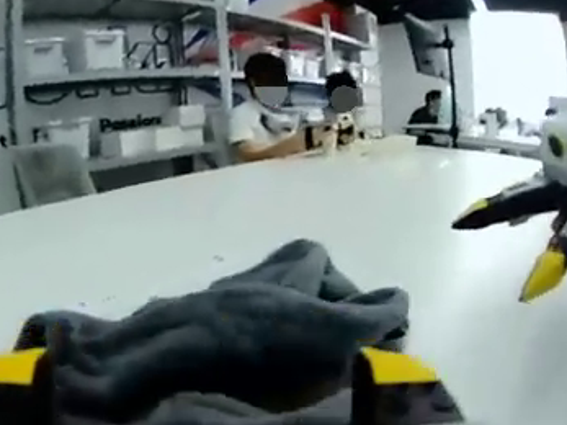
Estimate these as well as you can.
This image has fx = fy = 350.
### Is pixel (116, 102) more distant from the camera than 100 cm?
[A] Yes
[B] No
A

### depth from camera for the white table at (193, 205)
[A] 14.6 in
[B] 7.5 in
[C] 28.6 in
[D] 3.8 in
C

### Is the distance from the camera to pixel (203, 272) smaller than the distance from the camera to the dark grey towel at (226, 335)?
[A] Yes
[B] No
B

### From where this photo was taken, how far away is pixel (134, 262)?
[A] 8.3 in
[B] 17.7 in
B

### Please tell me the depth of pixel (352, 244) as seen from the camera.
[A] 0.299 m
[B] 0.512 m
B

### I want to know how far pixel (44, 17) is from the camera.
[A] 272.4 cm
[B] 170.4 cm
B

